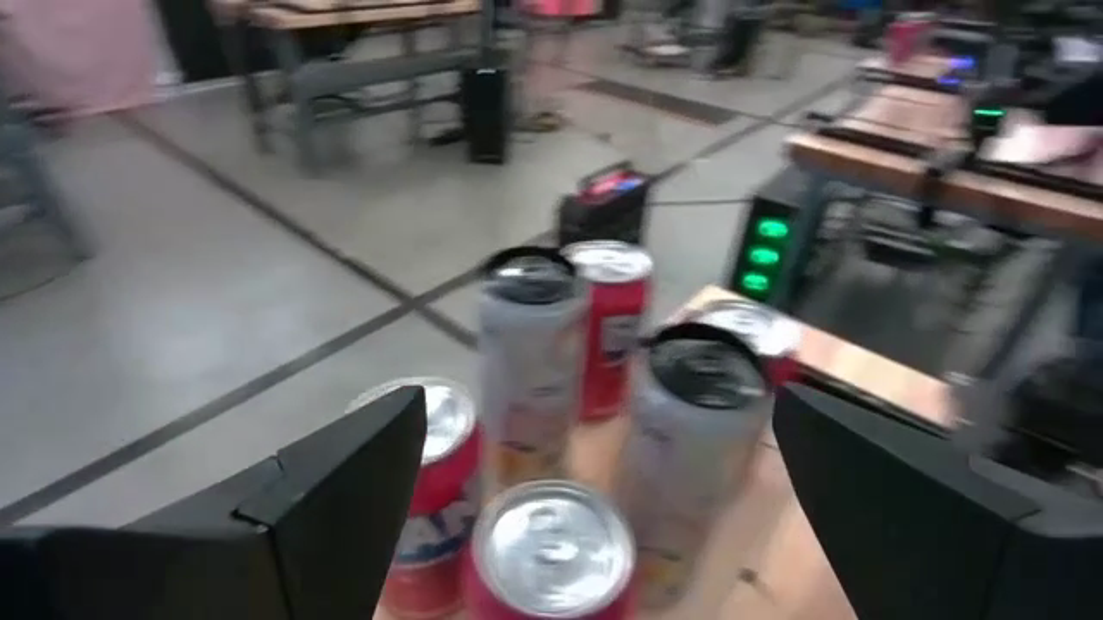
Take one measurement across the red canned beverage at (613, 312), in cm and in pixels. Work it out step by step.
Actual size ≈ 12.6 cm
Endpoints: (606, 241), (623, 411)
Size in the image = √((623 − 606)² + (411 − 241)²) = 171 px
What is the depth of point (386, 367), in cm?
195.2
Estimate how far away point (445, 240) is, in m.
2.728
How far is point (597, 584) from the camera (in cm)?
19.0
